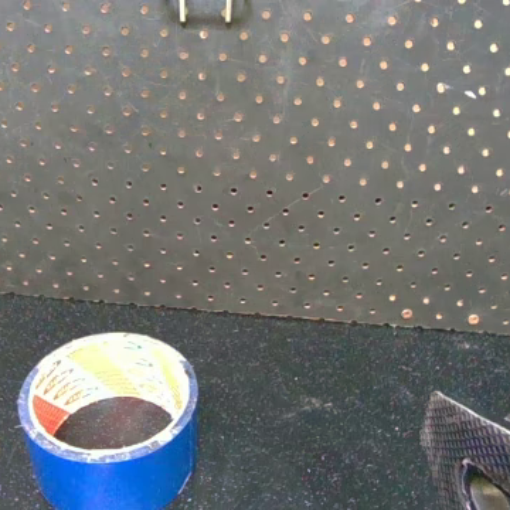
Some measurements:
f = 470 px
In the pointing direction, the distance still to close between the jaws and the tape roll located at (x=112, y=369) is 139 millimetres.
Aligning the TCP with the tape roll requires a shift to the left.
The lateral move that lines the hand up with the perforated board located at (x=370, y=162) is 105 millimetres to the right.
Along the tool axis, the perforated board sits beyond the tool tip by 236 millimetres.
